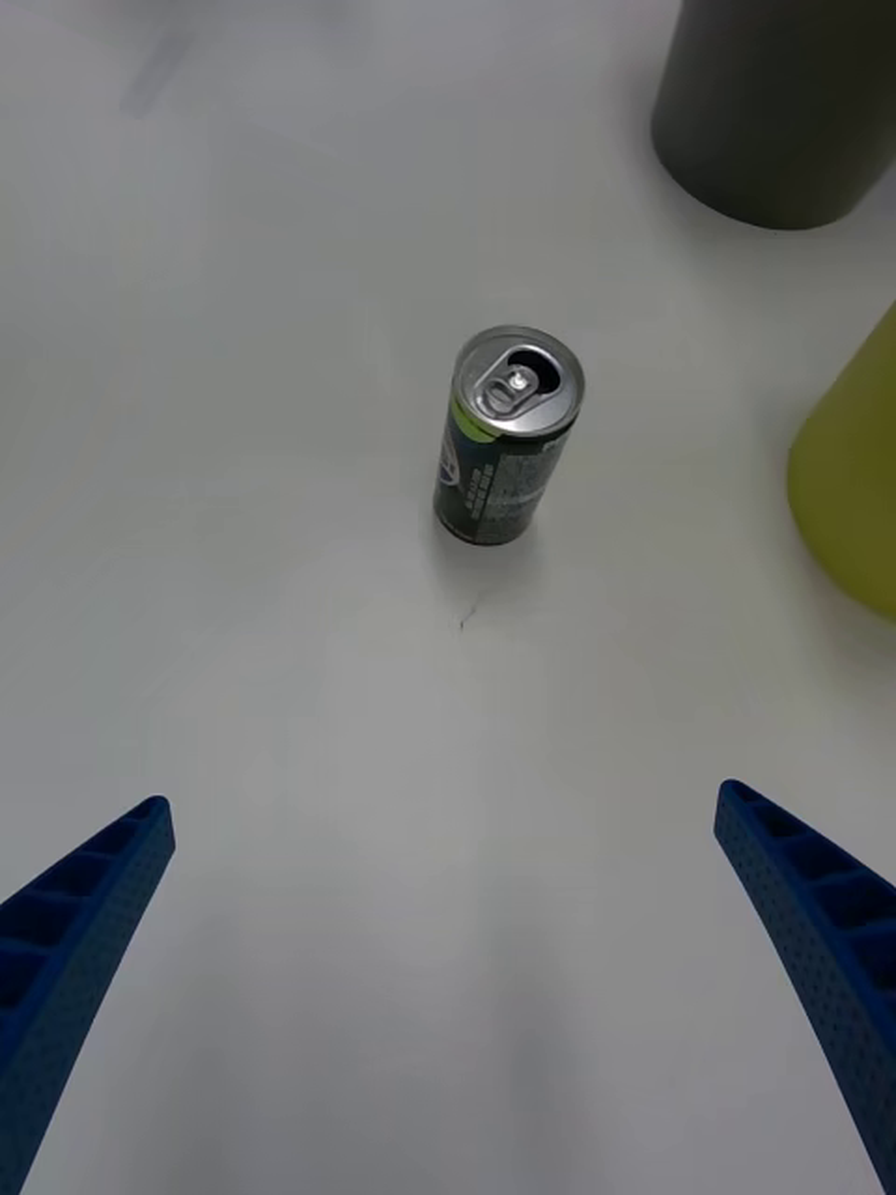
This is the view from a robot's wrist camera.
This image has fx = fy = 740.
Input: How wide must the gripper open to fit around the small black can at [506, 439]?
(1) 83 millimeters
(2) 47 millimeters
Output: 2
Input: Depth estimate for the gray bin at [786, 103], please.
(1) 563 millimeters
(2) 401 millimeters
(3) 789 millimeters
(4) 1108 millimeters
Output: 2
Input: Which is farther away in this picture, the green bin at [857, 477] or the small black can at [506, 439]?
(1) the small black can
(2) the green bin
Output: 2
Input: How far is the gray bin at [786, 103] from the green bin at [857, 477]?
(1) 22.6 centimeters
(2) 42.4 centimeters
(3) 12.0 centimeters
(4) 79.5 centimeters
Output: 1
